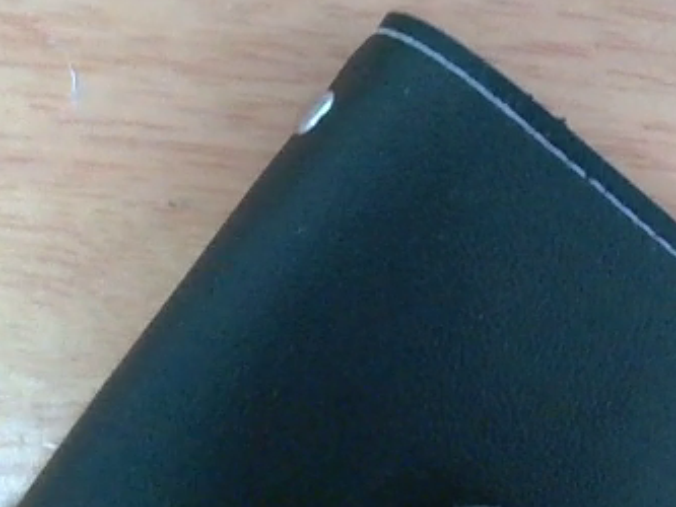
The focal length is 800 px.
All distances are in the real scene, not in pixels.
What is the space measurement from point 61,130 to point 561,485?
0.077 metres

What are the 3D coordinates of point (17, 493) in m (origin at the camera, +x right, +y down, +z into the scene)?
(-0.042, 0.032, 0.110)

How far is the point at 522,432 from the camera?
0.308 ft

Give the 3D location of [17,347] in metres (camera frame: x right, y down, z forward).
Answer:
(-0.041, 0.012, 0.109)

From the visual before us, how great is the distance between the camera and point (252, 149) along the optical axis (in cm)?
11.0

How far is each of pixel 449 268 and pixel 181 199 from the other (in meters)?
0.038

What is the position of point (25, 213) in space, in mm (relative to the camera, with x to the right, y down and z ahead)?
(-39, -5, 108)

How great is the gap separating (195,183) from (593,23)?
60mm

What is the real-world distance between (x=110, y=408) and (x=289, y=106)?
0.147 feet

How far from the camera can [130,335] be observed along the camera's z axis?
0.361 ft

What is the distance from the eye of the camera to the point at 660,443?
0.314ft

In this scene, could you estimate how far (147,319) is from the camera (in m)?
0.110

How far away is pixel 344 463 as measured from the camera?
9.3 centimetres

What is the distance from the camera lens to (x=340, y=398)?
3.65 inches

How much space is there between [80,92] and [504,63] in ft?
0.184

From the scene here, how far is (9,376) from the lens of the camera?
0.109 m

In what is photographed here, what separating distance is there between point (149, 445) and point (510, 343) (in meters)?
0.043

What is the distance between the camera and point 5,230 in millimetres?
108
